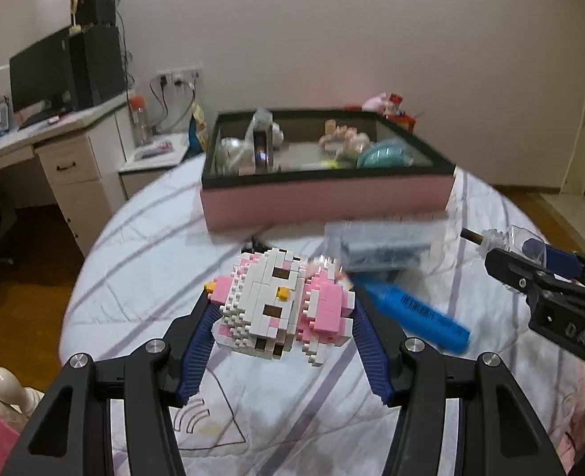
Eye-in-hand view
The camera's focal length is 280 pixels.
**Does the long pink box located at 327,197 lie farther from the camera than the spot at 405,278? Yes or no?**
yes

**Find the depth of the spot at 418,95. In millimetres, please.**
Around 1295 mm.

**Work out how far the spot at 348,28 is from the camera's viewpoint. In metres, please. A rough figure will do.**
Close to 1.04 m.

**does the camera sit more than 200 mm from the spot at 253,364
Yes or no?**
no

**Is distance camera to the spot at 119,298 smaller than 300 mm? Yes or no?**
yes

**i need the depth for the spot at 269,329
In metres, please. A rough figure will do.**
Somewhere near 0.09 m.

